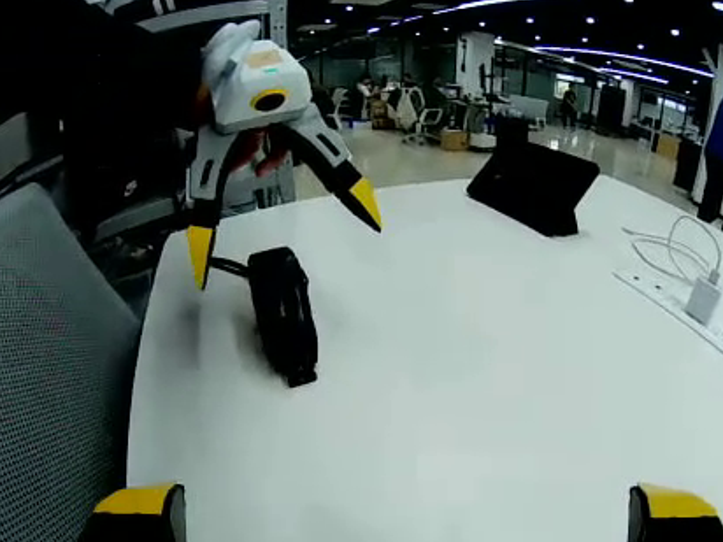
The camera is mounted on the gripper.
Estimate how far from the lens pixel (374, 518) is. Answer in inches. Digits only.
7.2
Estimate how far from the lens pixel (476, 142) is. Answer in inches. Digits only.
190.0
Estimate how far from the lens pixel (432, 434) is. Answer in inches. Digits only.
9.3
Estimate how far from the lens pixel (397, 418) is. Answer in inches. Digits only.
9.9
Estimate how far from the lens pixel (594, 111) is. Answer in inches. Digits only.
208.9
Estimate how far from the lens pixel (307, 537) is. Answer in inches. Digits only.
6.8
